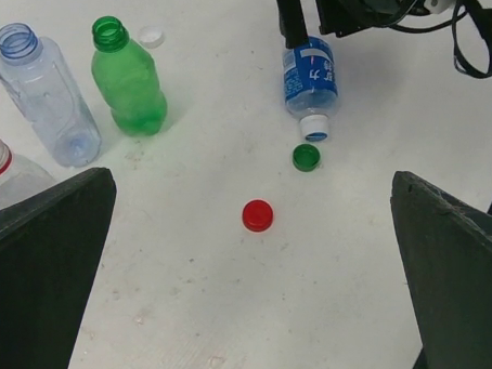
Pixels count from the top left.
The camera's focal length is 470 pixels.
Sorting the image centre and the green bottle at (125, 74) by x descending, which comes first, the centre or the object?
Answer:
The centre.
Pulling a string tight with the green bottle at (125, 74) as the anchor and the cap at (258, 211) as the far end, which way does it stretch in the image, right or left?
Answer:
Right.
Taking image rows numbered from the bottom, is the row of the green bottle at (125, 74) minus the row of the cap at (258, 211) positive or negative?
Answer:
Positive.
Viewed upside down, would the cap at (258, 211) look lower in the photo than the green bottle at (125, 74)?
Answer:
No.
